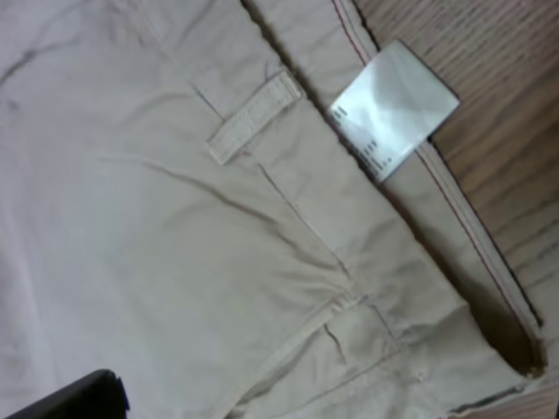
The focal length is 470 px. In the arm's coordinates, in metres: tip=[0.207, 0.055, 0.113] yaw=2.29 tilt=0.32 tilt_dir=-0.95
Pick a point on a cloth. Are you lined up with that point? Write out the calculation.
Cloth: at (236, 281)
Spot straight below the gripper: (430, 206)
Gap right in the image ≈ -0.096 m
Gap up in the image ≈ -0.050 m
Image right, in the arm's axes = (cos(yaw), sin(yaw)) = (cos(2.29), sin(2.29)) = (-0.659, 0.752)
Image up, in the arm's axes = (-sin(yaw), cos(yaw)) = (-0.752, -0.659)
Move = gap right * image right + gap up * image up = -0.096 * (-0.659, 0.752) + (-0.050) * (-0.752, -0.659) = (0.101, -0.039) m
Target = tip + move = (0.207, 0.055) + (0.101, -0.039) = (0.308, 0.016) m
Length of the move = sqrt(0.101^2 + (-0.039)^2) = 0.108 m
Lined up (within 0.02 m)? 0.108 >= 0.02, so no
